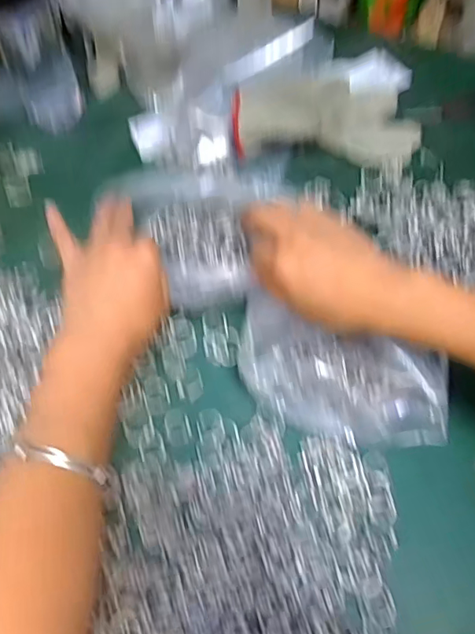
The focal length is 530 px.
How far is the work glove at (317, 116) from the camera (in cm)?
54.6
